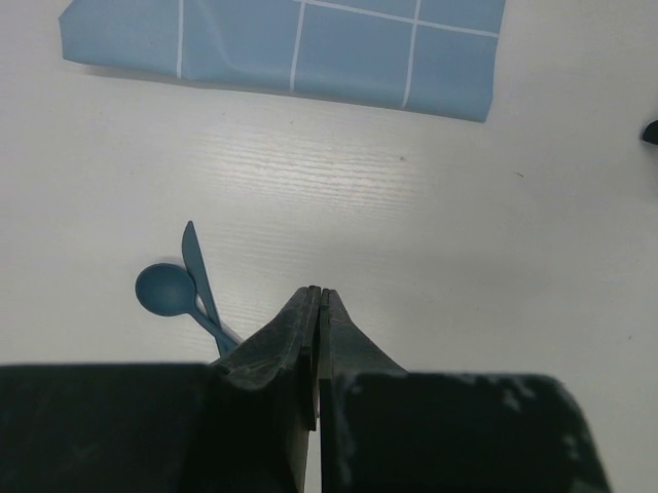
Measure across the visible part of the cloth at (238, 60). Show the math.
Physical size ≈ 30.6 cm
Opposite edges: (69, 60), (494, 60)
Size in the image = 494 − 69 = 425 px
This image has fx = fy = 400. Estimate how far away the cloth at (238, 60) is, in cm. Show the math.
Depth = focal length × physical size / size in the image = 400 × 30.6 / 425 = 28.8 cm
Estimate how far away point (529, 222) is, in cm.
30.8
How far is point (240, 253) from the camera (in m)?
0.315
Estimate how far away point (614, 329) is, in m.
0.312
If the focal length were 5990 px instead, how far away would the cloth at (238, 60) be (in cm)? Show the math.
Depth = focal length × physical size / size in the image = 5990 × 30.6 / 425 = 431.3 cm
